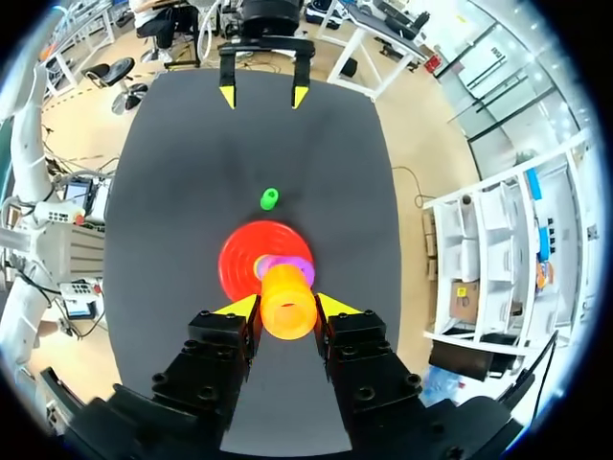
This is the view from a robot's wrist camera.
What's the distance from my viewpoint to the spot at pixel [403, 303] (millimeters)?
Close to 1286 mm.

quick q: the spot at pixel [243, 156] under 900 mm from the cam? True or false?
true

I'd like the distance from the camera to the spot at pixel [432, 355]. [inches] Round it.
The spot at pixel [432, 355] sits about 51 in away.

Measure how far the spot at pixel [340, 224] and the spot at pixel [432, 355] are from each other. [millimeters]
Just about 1970 mm.

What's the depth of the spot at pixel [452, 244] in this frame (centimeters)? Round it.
Close to 123 cm.

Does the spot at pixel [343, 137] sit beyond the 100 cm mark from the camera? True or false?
false

